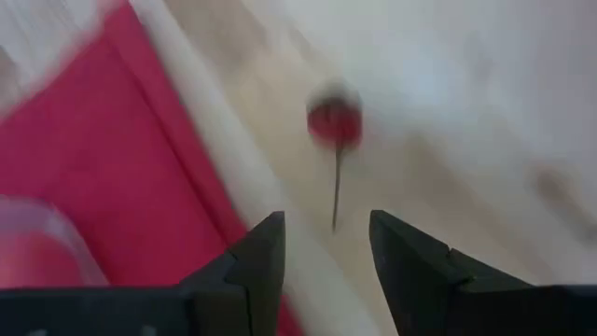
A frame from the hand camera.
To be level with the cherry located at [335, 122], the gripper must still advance 2.3 cm.
